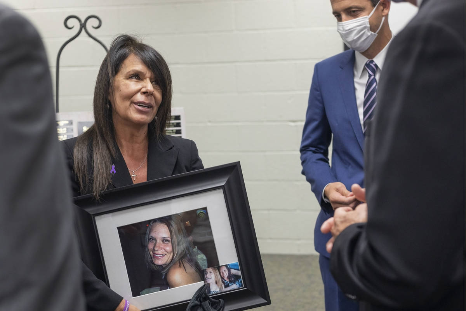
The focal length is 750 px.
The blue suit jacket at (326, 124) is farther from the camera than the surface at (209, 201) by 0.41 metres.
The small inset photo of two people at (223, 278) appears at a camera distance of 1.91 metres.
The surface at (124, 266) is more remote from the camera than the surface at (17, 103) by 0.71 metres.
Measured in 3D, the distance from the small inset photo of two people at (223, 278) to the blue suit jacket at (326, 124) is 0.68 metres.
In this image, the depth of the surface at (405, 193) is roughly 1.39 metres.
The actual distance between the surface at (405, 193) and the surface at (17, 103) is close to 0.71 metres.
